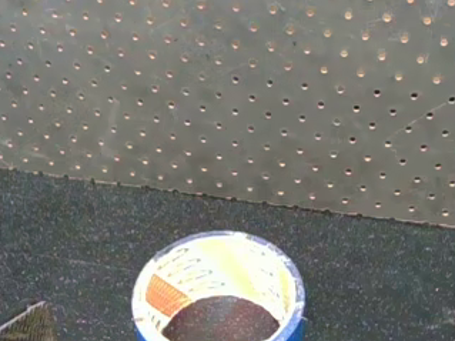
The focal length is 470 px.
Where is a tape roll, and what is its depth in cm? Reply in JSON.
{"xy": [216, 264], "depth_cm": 27.0}
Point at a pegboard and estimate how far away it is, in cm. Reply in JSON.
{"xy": [444, 66], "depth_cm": 30.7}
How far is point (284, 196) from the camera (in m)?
0.381
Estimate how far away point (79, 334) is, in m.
0.269
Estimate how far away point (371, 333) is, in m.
0.269
